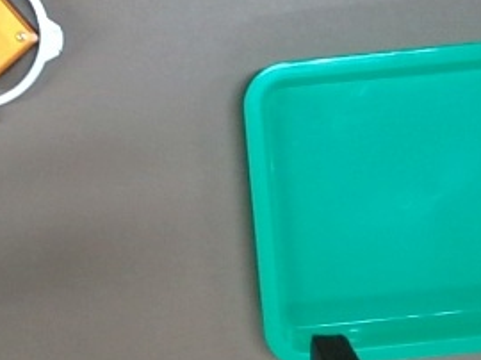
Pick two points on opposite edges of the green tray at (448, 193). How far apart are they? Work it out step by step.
Real size ≈ 26.2 cm
Edge pixels: (437, 48), (465, 351)
Apparent size = √((465 - 437)² + (351 - 48)²) = 304 px
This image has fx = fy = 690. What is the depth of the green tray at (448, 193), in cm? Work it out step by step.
Distance from the camera = focal length × real size / apparent size = 690 × 26.2 / 304 = 59.5 cm
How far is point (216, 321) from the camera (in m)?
0.611
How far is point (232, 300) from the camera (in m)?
0.610
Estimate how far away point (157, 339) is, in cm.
61.3
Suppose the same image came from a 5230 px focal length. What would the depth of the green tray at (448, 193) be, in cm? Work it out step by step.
Distance from the camera = focal length × real size / apparent size = 5230 × 26.2 / 304 = 450.7 cm
